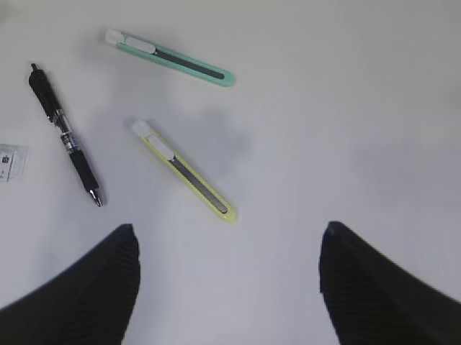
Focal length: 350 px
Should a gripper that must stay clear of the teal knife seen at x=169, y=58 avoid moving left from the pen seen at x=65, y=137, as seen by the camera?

no

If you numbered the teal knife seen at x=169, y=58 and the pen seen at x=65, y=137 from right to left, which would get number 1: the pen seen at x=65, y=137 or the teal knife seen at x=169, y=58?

the teal knife

